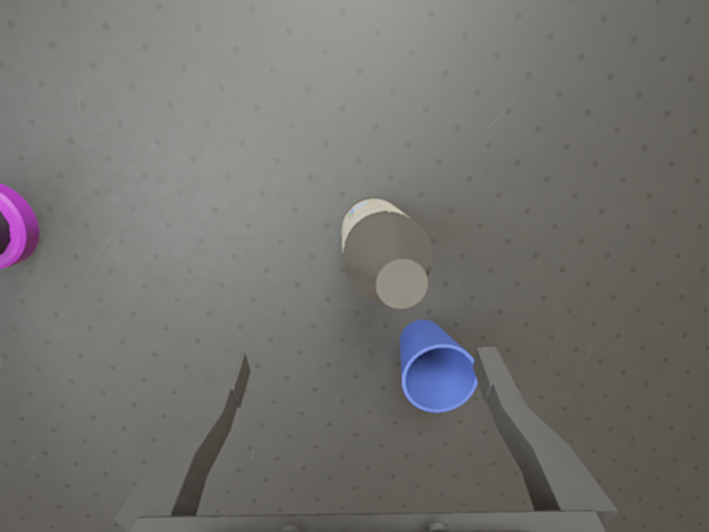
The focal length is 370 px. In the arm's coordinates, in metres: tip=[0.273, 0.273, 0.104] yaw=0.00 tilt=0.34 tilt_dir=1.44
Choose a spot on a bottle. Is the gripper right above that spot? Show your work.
Bottle: at (380, 244)
Going straight down, the gripper lands at: (350, 272)
Gap right in the picture ≈ 0.019 m
Gap up in the picture ≈ 0.024 m
Picture right, in the arm's axes = (cos(yaw), sin(yaw)) = (cos(0.00), sin(0.00)) = (1.000, 0.000)
Picture up, in the arm's axes = (-sin(yaw), cos(yaw)) = (0.000, 1.000)
Move = gap right × picture right + gap up × picture up = 0.019 × (1.000, 0.000) + 0.024 × (0.000, 1.000) = (0.019, 0.024) m
Target = tip + move = (0.273, 0.273) + (0.019, 0.024) = (0.292, 0.297) m
Length of the move = √(0.019² + 0.024²) = 0.031 m
Lined up (within 0.02 m)? 0.031 ≥ 0.02, so no
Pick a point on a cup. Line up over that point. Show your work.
Cup: at (434, 368)
Going straight down, the gripper lands at: (350, 272)
Gap right in the picture ≈ 0.096 m
Gap up in the picture ≈ -0.154 m
Picture right, in the arm's axes = (cos(yaw), sin(yaw)) = (cos(0.00), sin(0.00)) = (1.000, 0.000)
Picture up, in the arm's axes = (-sin(yaw), cos(yaw)) = (0.000, 1.000)
Move = gap right × picture right + gap up × picture up = 0.096 × (1.000, 0.000) + (-0.154) × (0.000, 1.000) = (0.096, -0.154) m
Target = tip + move = (0.273, 0.273) + (0.096, -0.154) = (0.369, 0.119) m
Length of the move = √(0.096² + (-0.154)²) = 0.181 m
Lined up before the move (within 0.02 m)? 0.181 ≥ 0.02, so no
